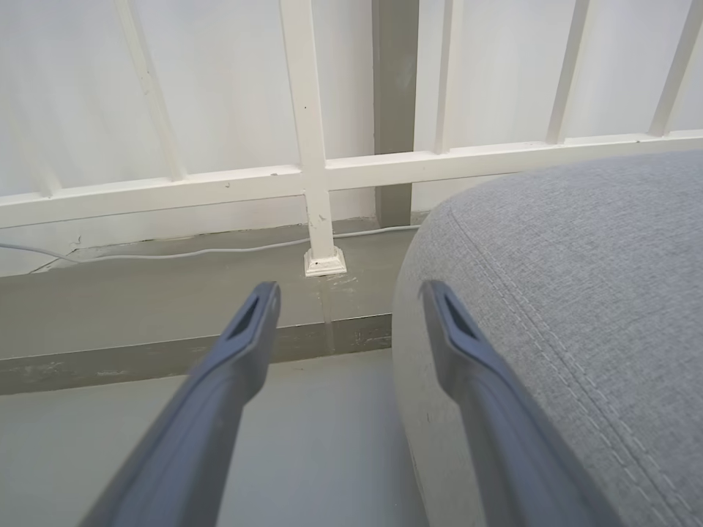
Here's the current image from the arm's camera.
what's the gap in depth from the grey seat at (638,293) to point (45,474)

That's about 26.4 cm.

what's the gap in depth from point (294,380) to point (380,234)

That's about 20.9 cm.

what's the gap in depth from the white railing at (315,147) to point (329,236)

That's about 8.2 cm.

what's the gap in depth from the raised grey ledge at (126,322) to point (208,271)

That's about 10.4 cm.

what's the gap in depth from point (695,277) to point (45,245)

That's about 57.4 cm.

